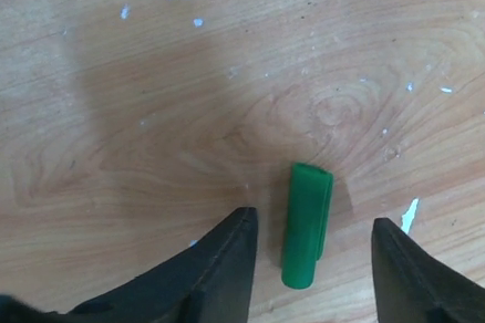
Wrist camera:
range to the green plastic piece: 14.8 cm
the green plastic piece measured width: 1.3 cm
